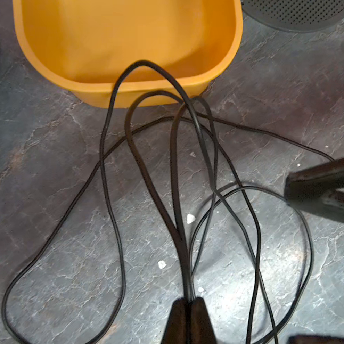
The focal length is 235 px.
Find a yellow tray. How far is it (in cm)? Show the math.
Pixel: (232, 43)
Opposite edges: (18, 39), (241, 39)
Apparent span = 241 − 18 = 223 px
Actual span ≈ 15.9 cm
Distance from the camera = focal length × actual span ÷ apparent span = 235 × 15.9 ÷ 223 = 16.8 cm
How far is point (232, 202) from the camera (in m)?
0.24
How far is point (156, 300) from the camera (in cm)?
22.0
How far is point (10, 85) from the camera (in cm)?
22.1
